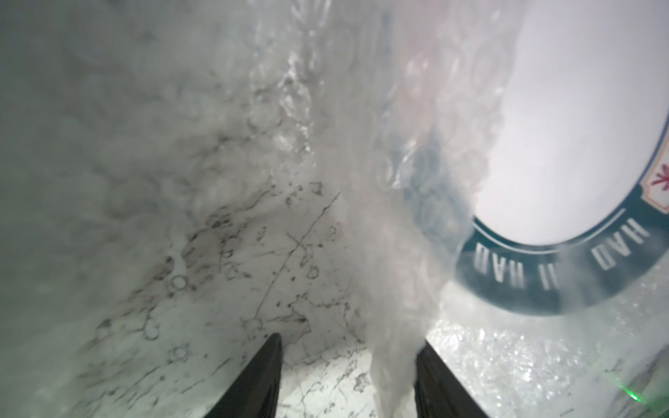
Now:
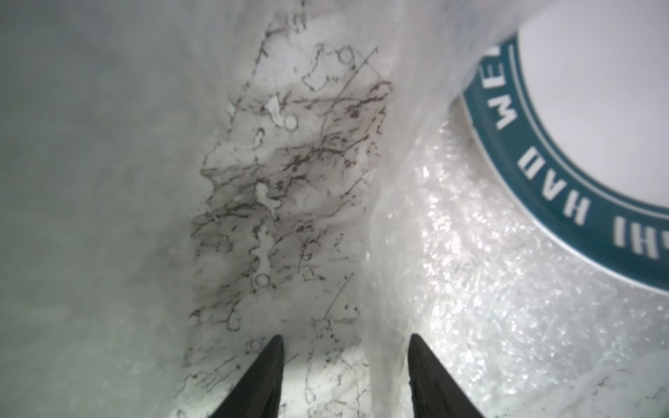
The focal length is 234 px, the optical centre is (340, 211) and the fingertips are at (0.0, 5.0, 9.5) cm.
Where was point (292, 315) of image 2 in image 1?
[218, 317]
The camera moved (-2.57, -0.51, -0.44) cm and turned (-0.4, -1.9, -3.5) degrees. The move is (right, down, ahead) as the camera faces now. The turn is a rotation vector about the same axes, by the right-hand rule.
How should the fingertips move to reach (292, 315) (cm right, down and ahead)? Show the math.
In image 1: (218, 317)
Lens distortion: small
Without the rotation = (218, 317) rotated by (0.4, 1.9, 3.5) degrees = (222, 306)
Shift in x = 222 - 292 = -70 px
Pixels from centre = 222 - 340 = -118 px
Depth = (focal length * move right - pixels from centre * move ahead) / shift = (234 * (-2.57) - (-118) * (-0.44)) / (-70) = (-601.38 - 51.92) / (-70) = -653.3 / (-70) = 9.3 cm
Right of the camera: about -1.9 cm
Down from the camera: about 3.9 cm
From the fingertips = (right, down, depth) - fingertips = (-1.9, 3.9, 9.3) - (0.0, 5.0, 9.5) = (-1.9, -1.1, -0.2) cm
Between the fingers? maybe
